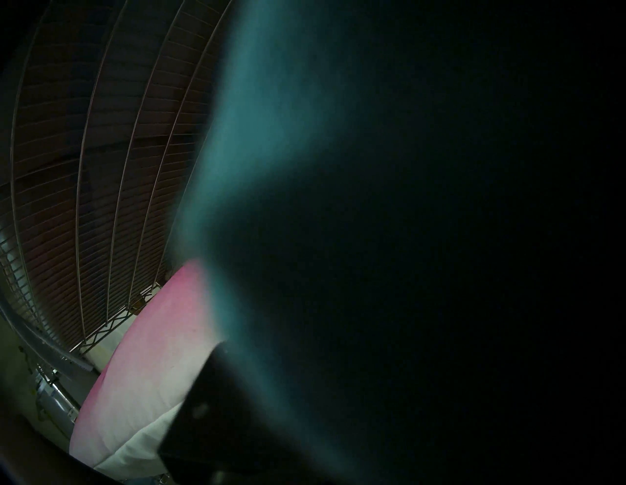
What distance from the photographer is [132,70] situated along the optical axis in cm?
23.2

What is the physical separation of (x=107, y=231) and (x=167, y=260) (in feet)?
0.998

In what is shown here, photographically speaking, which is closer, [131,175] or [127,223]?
[131,175]

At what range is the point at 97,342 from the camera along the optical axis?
1.836 feet

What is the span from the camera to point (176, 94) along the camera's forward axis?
0.326 m

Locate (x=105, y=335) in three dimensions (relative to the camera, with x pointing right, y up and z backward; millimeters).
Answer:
(-586, -282, -585)

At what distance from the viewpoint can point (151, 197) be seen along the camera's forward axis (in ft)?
1.444

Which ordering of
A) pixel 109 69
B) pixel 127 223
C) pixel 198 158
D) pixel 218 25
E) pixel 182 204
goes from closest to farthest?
pixel 109 69
pixel 218 25
pixel 127 223
pixel 198 158
pixel 182 204

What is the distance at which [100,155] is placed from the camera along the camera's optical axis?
27.3 cm

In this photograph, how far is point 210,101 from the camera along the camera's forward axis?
0.408 meters

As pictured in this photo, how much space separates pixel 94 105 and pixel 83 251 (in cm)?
25.8

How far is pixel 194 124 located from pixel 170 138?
5.5cm

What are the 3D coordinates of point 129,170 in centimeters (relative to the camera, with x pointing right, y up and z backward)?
(-28.6, 10.8, -34.3)

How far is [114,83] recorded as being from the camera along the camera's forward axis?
0.221m

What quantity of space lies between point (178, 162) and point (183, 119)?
0.310 feet

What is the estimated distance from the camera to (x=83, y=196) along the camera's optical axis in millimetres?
286

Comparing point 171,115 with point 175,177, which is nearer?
point 171,115

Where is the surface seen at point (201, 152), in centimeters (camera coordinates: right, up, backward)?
(-23.0, 18.2, -48.7)

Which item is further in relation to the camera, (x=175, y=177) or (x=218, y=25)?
(x=175, y=177)

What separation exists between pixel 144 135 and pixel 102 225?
0.561 feet

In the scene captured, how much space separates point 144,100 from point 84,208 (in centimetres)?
18.0

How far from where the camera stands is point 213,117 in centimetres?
44.7

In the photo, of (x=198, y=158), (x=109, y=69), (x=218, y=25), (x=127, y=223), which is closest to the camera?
(x=109, y=69)
